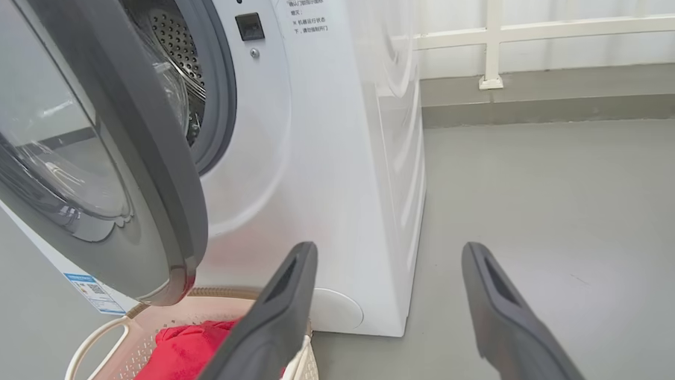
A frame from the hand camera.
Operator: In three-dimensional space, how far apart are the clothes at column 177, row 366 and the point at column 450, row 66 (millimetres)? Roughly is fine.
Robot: 1133 mm
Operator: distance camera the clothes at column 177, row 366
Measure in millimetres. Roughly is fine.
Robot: 489 mm
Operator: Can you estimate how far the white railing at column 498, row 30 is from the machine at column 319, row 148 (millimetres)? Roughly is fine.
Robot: 928 mm
